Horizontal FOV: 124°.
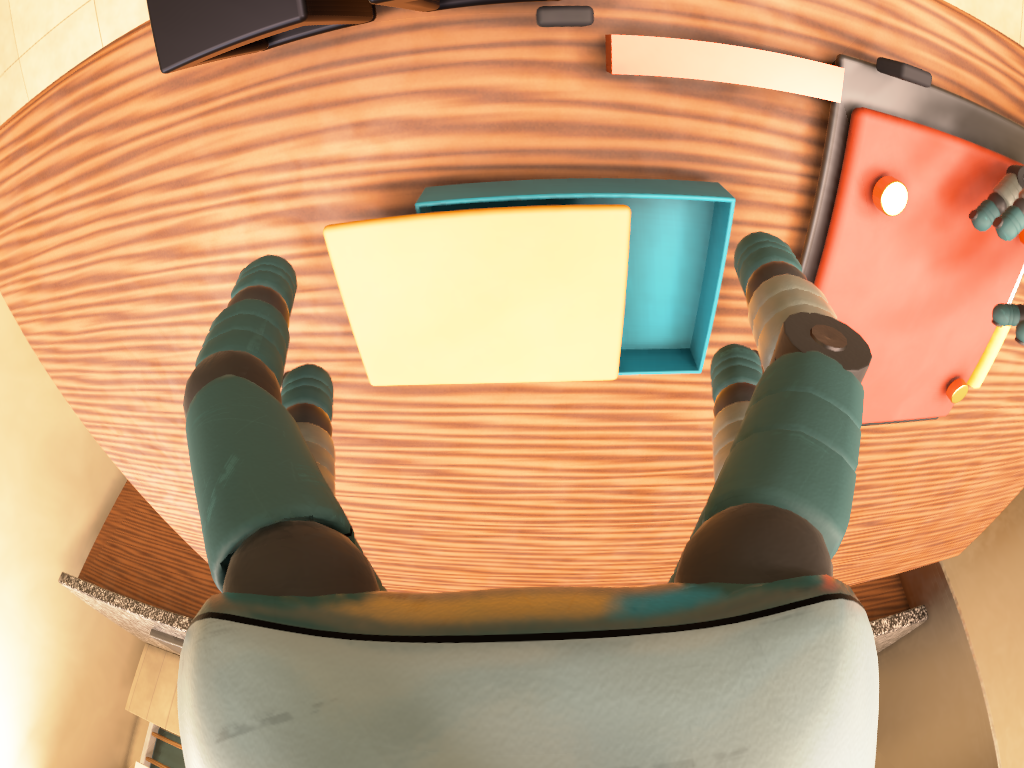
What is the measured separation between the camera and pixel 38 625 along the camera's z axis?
100.1 cm

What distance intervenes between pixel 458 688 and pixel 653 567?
0.645 metres

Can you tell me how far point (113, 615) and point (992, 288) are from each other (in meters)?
2.335

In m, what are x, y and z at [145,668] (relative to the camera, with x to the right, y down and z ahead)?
(-1.605, 1.246, 1.357)

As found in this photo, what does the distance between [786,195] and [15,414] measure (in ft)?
7.322

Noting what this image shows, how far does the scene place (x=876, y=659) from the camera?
0.033 meters

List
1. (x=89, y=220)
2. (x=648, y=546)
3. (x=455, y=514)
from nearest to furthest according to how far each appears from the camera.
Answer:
(x=89, y=220) < (x=455, y=514) < (x=648, y=546)

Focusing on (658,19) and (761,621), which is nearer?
(761,621)

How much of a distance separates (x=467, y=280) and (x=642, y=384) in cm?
18.3

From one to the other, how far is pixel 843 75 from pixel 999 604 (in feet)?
4.956

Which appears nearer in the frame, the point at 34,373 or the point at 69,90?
the point at 69,90

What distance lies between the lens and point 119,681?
134.0 centimetres

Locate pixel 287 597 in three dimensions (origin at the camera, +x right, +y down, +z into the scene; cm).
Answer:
(-2.2, 2.0, 3.9)

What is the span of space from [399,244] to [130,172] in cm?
24.3

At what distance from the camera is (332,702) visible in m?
0.028

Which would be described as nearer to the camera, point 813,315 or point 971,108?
point 813,315

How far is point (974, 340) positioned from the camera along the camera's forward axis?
28.1cm

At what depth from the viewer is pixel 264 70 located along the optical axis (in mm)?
216

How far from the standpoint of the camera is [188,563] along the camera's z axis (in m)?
1.264

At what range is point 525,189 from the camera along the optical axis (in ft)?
0.807

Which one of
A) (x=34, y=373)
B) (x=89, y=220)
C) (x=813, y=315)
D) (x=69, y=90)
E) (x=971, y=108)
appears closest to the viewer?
(x=813, y=315)

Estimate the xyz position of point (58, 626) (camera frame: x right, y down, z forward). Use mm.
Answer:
(-1858, 994, 1103)

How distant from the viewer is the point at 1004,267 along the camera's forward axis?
0.230m
